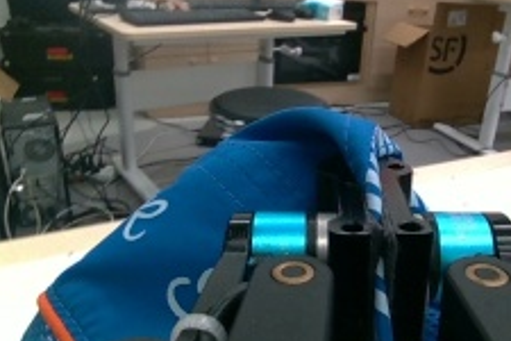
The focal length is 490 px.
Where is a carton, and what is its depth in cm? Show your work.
Position in the image: (446, 53)
Opposite edges: (444, 3), (444, 121)
Apparent size = 121 - 3 = 118 px
Physical size: about 62.6 cm
Depth = focal length * physical size / apparent size = 490 * 62.6 / 118 = 259.9 cm
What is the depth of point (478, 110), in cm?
277.0
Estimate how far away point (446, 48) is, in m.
2.538
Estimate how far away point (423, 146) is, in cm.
242.4
